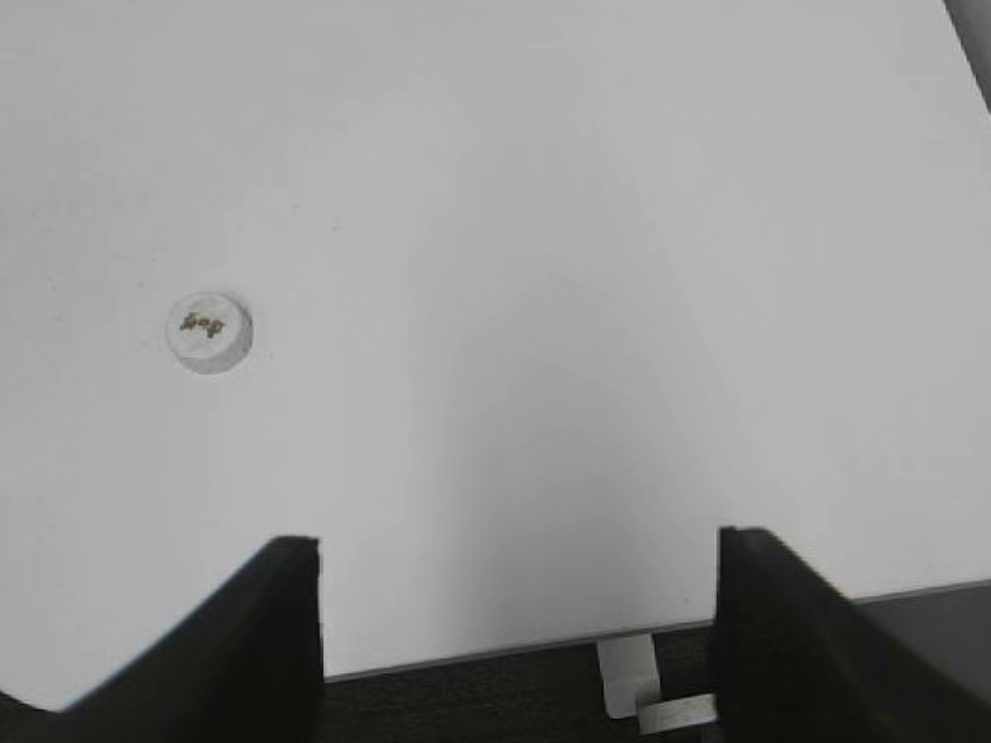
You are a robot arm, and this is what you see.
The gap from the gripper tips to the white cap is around 0.27 meters.
